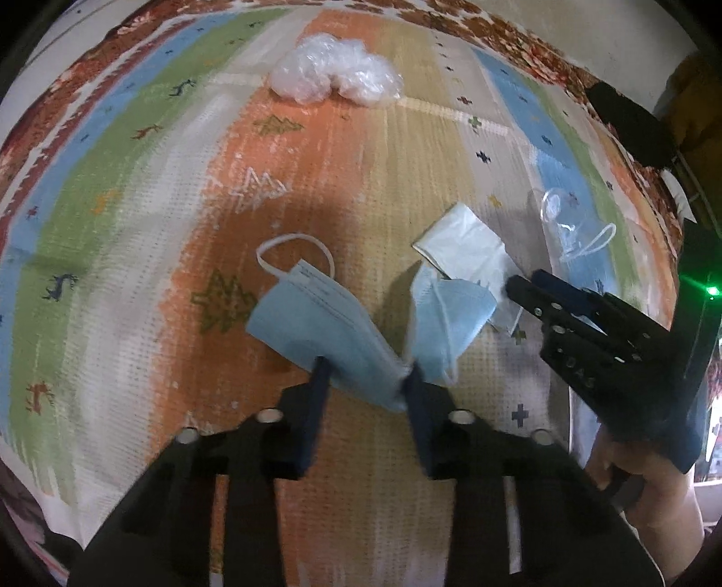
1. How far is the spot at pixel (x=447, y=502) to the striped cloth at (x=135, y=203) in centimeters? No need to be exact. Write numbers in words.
Twenty-nine centimetres
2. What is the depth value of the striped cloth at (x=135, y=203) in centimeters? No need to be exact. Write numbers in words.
Fourteen centimetres
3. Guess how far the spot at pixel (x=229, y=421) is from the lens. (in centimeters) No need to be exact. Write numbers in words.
Twelve centimetres
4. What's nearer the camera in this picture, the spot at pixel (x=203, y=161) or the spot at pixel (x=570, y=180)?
The spot at pixel (x=203, y=161)
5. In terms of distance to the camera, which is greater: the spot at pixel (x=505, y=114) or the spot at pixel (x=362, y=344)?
The spot at pixel (x=505, y=114)
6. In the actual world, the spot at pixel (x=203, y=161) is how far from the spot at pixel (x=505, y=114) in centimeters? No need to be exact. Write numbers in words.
Thirty-seven centimetres
